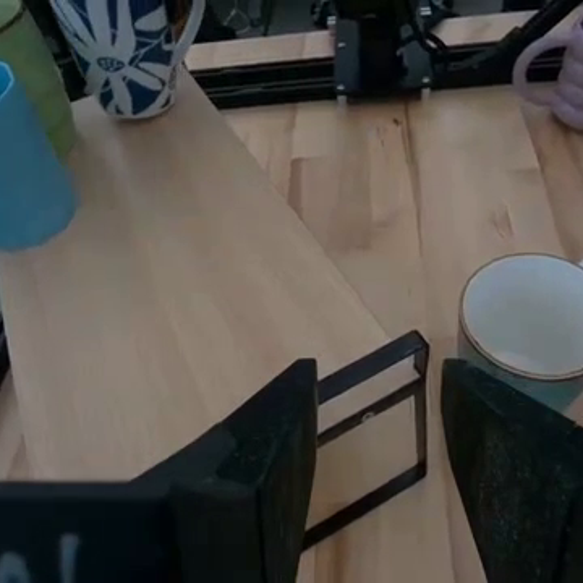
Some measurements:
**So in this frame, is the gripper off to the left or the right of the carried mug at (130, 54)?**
right

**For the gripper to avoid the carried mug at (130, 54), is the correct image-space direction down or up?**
down

